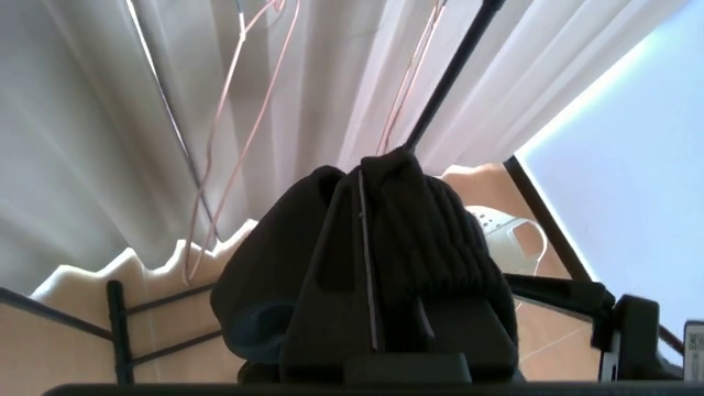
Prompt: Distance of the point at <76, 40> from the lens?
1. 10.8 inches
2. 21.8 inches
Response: 2

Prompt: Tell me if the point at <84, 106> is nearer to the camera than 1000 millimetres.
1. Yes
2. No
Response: 1

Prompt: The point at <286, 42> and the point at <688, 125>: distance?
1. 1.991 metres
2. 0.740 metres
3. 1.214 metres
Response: 3

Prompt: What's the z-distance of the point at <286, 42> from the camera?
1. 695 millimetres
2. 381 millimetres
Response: 1

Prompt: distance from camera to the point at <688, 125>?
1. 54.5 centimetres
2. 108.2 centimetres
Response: 2

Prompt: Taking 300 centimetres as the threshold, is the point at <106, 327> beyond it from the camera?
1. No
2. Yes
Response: 1

